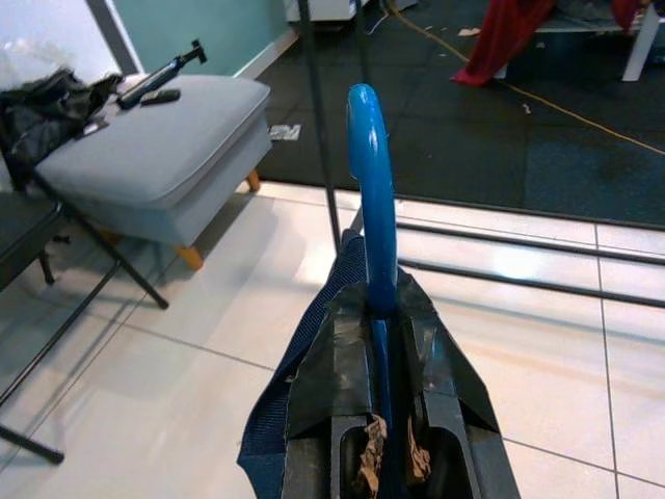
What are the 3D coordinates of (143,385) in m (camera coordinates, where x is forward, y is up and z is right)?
(0.940, -0.317, -0.425)

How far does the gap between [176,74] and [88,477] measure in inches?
41.18

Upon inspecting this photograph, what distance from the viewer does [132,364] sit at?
0.982m

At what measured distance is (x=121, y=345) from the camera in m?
1.025

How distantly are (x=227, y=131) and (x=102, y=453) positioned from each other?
75.3cm

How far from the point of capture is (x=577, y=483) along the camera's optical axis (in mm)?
690

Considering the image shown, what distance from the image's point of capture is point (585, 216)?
109.3cm

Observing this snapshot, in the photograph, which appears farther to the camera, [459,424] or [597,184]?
[597,184]

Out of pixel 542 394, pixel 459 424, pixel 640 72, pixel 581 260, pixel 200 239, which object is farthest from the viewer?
pixel 640 72

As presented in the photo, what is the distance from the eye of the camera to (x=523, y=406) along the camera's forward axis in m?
0.786

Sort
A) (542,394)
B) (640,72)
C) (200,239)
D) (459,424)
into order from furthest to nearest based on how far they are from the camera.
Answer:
1. (640,72)
2. (200,239)
3. (542,394)
4. (459,424)

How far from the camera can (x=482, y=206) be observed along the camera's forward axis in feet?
3.851

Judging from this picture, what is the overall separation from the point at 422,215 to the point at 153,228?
27.88 inches

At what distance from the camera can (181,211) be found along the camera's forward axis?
95.7cm

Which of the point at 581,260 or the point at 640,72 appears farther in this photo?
the point at 640,72

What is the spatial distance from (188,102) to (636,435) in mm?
1202

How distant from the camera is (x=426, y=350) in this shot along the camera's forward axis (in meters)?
0.072

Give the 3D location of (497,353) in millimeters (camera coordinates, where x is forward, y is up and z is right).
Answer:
(867, -228, 340)

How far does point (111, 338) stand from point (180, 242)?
0.996 feet

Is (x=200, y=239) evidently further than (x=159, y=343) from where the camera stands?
Yes

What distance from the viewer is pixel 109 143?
0.984m

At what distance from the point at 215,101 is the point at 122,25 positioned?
50.7 centimetres

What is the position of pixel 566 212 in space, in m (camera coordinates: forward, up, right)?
(1.111, 0.083, 0.621)
